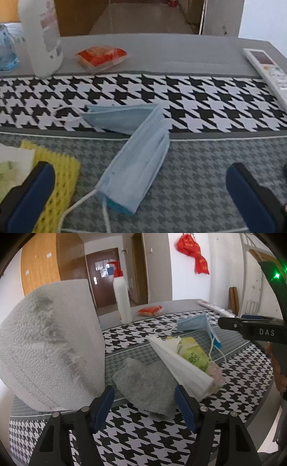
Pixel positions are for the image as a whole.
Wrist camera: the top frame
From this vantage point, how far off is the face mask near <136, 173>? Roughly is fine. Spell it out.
seventeen centimetres
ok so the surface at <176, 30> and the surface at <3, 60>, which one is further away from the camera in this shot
the surface at <176, 30>
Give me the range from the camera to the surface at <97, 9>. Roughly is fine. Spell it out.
two hundred sixty-eight centimetres
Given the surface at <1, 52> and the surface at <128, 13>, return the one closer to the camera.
the surface at <1, 52>
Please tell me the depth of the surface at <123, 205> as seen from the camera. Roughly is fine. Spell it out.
sixteen centimetres
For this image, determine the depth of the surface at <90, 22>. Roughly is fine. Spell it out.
two hundred thirty-nine centimetres
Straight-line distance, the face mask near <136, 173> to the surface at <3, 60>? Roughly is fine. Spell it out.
thirty-three centimetres
